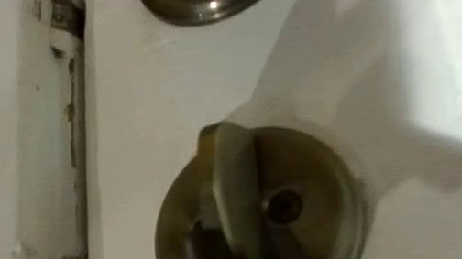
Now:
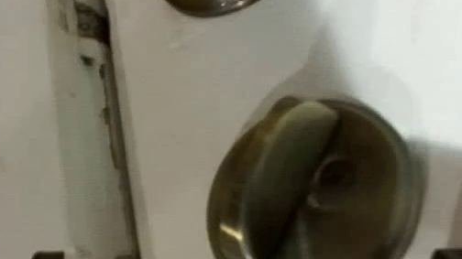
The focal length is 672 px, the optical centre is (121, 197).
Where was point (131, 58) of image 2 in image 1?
[102, 55]
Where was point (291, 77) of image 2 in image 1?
[255, 98]
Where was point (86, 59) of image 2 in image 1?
[57, 52]
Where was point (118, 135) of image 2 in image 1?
[80, 134]
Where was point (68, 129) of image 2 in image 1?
[29, 123]
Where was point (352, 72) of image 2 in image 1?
[314, 102]
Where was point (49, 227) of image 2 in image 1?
out of view
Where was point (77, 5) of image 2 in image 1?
out of view
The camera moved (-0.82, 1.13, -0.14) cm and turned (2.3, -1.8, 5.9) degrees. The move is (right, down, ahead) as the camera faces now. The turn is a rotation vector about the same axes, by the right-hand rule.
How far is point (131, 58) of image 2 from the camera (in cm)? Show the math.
Match in image 1: (102, 55)
Lens distortion: small
With the camera's turn undone = (102, 55) rotated by (-2.3, 1.8, -5.9) degrees = (110, 85)
Disparity in y = 85 - 58 = 27 px
Pixels from centre = 85 - 197 = -112 px
Depth = (focal length * move down - pixels from centre * move ahead) / disparity = (672 * 1.13 - (-112) * (-0.14)) / 27 = (759.36 - 15.68) / 27 = 743.68 / 27 = 27.5 cm
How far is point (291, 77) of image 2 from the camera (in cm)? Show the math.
Match in image 1: (255, 98)
Lens distortion: small
With the camera's turn undone = (255, 98) rotated by (-2.3, 1.8, -5.9) degrees = (267, 110)
Disparity in y = 110 - 77 = 33 px
Pixels from centre = 110 - 197 = -87 px
Depth = (focal length * move down - pixels from centre * move ahead) / disparity = (672 * 1.13 - (-87) * (-0.14)) / 33 = (759.36 - 12.18) / 33 = 747.18 / 33 = 22.6 cm
